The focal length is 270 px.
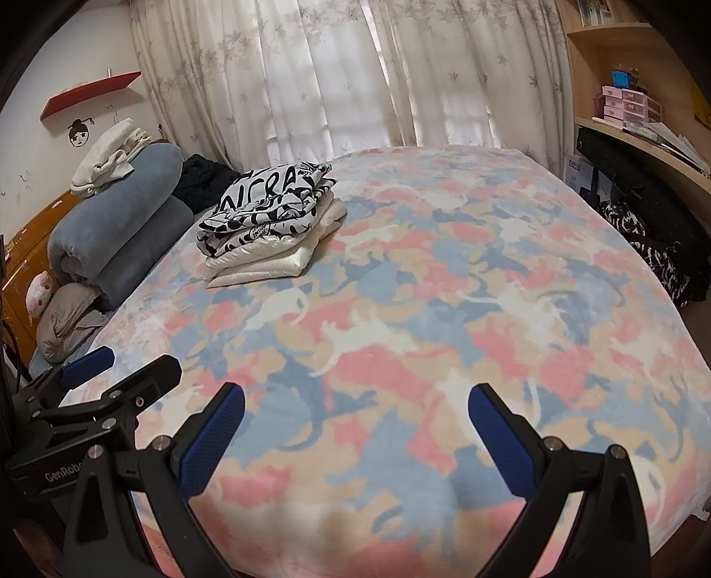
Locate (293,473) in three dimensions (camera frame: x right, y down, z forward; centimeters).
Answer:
(-6.5, 17.4, 24.3)

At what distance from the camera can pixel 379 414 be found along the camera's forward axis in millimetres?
282

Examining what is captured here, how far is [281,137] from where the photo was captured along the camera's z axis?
1.245 m

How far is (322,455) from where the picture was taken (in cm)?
25.5

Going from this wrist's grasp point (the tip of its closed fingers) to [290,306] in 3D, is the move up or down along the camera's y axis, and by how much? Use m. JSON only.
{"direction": "up", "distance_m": 0.037}

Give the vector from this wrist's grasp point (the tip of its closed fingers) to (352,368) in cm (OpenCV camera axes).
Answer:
(-0.5, 4.0, 20.7)

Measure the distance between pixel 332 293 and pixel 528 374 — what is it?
0.320m

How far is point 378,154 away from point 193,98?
114.1cm

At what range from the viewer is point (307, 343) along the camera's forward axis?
15.05 inches

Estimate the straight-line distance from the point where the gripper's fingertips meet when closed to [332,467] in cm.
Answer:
17.2

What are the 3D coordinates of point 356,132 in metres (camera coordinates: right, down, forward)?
(0.006, -0.887, 1.192)

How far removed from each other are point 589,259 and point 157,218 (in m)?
1.326

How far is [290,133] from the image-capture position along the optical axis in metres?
1.224

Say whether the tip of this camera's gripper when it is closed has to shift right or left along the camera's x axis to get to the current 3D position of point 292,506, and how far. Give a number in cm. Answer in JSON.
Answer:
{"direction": "left", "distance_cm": 6.4}

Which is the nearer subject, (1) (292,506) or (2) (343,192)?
(1) (292,506)

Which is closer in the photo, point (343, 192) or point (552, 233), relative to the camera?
point (552, 233)

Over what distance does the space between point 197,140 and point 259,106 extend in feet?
1.428

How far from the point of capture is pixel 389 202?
68.9 centimetres

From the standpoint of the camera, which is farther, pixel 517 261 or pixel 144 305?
pixel 144 305

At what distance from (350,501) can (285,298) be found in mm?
346

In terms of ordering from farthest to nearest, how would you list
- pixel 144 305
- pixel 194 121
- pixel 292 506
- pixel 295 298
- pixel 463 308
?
pixel 194 121 > pixel 144 305 > pixel 295 298 > pixel 463 308 > pixel 292 506

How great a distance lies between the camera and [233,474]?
0.244 metres

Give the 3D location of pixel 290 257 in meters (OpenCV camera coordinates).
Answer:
(-0.123, -0.095, 0.509)

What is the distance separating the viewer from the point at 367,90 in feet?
3.311

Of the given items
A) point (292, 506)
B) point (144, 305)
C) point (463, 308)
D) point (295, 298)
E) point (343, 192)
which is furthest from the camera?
point (343, 192)

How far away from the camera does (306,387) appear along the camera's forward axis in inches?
12.84

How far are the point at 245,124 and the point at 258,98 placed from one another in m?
0.165
